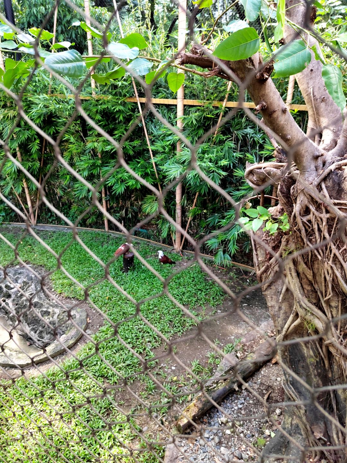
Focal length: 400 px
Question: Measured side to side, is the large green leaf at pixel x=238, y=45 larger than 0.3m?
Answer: No.

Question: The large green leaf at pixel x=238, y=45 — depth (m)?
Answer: 1.56m.

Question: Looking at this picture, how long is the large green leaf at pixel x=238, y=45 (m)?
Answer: 0.18m.

